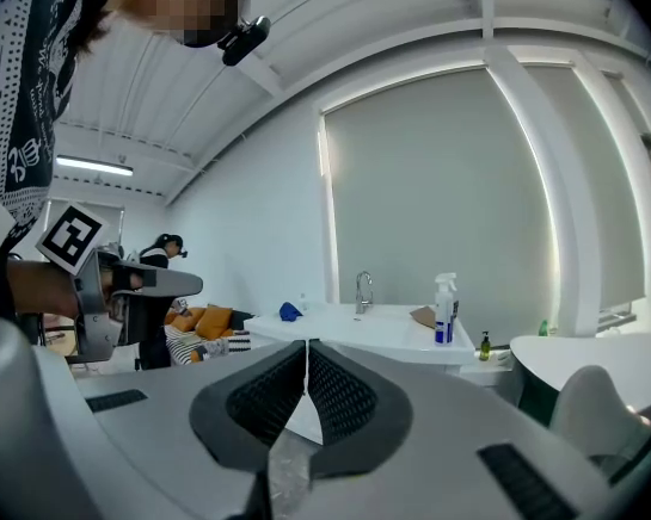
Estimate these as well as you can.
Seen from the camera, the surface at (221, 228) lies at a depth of 1957 millimetres.
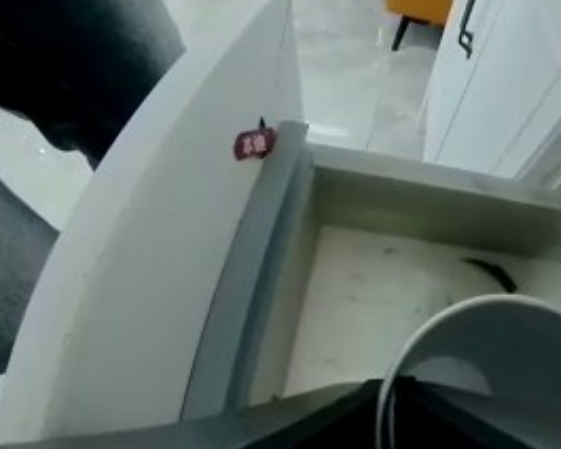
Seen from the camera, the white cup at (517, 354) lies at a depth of 93 millimetres.
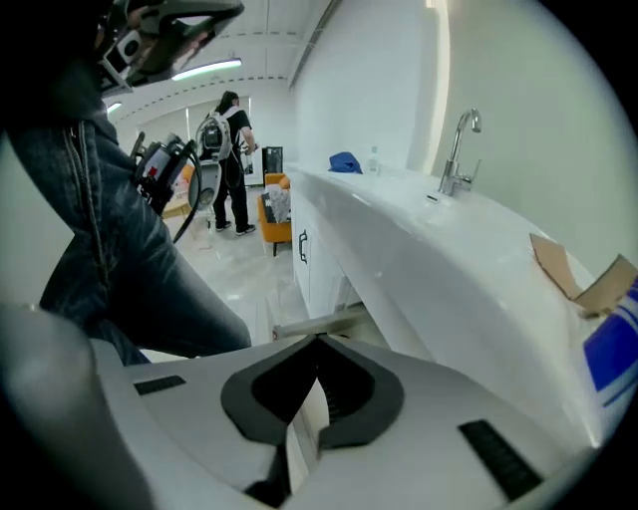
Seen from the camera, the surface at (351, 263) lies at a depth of 237 millimetres.
